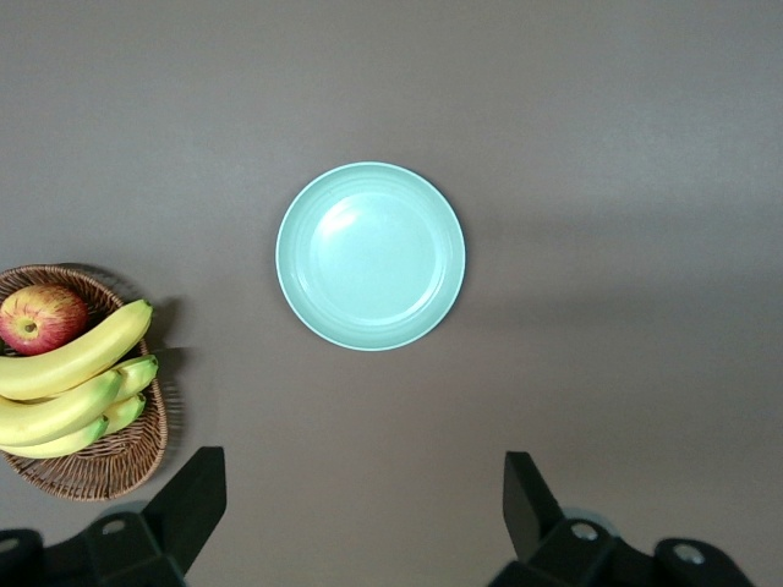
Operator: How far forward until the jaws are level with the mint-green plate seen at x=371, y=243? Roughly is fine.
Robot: Around 36 cm forward.
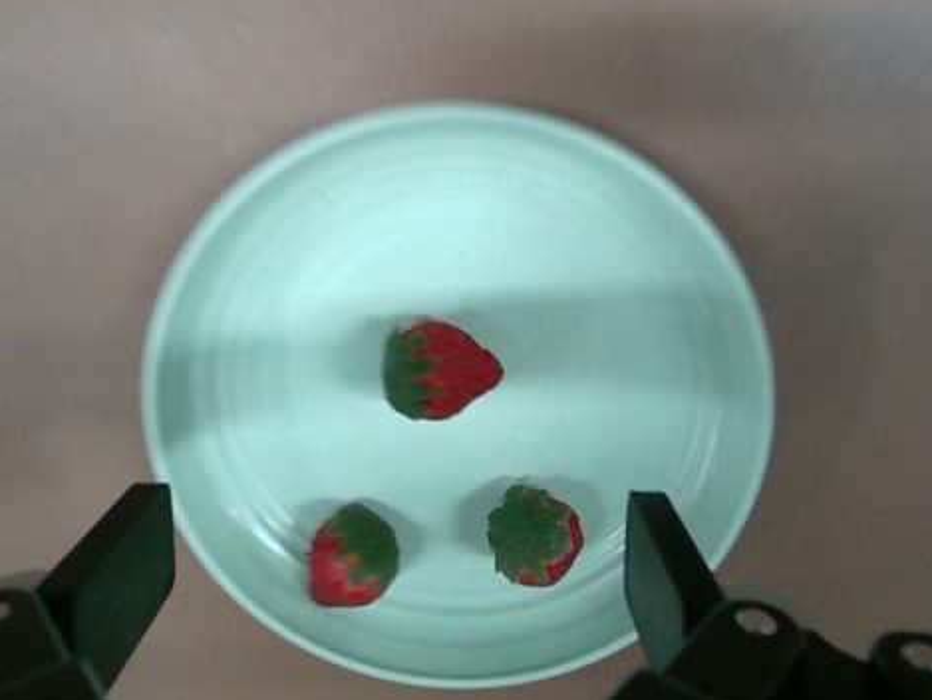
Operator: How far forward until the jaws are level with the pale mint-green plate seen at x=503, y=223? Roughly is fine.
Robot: Around 9 cm forward.
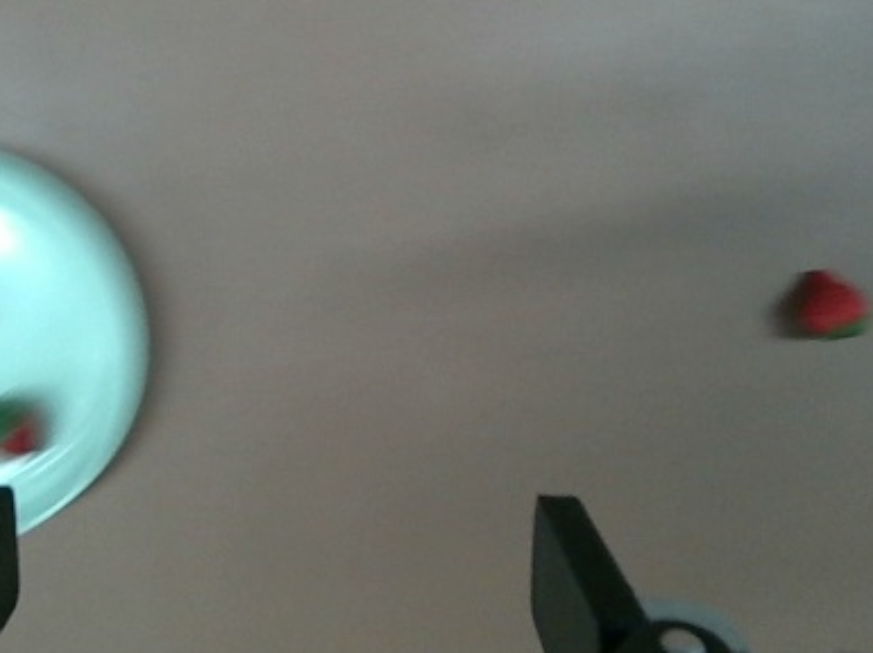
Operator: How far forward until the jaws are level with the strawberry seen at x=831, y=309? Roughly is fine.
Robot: Around 29 cm forward.
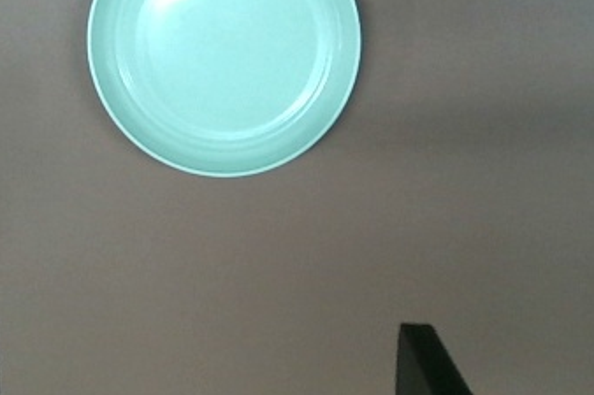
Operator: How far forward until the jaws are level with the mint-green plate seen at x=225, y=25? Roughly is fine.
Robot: Around 35 cm forward.
